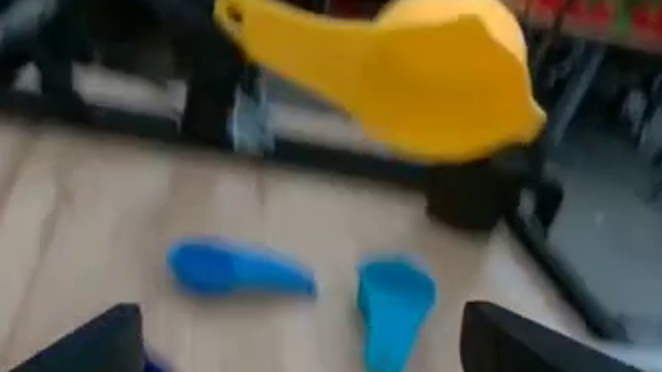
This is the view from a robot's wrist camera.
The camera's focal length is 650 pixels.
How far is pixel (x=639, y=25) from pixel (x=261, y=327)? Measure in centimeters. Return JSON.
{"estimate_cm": 352.5}
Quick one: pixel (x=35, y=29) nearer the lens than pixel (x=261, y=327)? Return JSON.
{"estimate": true}
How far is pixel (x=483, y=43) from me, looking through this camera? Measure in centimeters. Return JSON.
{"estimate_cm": 29.0}
